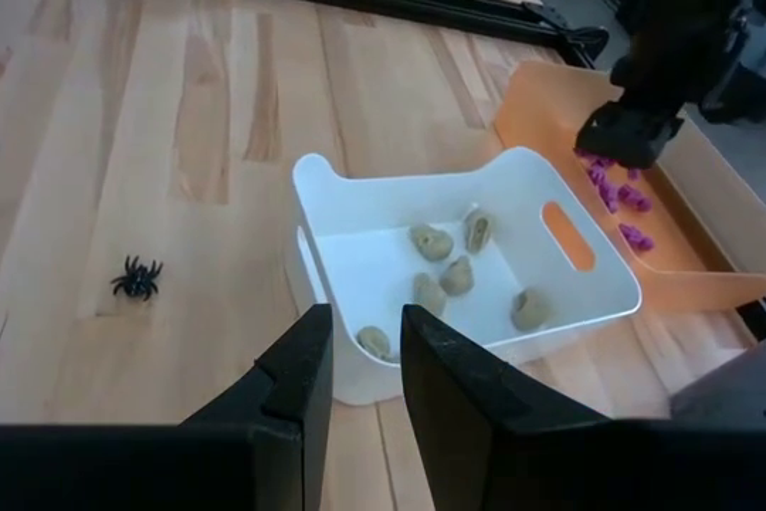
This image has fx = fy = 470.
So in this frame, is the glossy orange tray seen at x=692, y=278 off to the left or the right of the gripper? right
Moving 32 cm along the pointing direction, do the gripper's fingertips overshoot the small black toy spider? yes
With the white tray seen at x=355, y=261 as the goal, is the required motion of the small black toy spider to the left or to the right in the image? right
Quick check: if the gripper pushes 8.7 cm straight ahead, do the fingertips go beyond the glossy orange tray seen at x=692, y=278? no
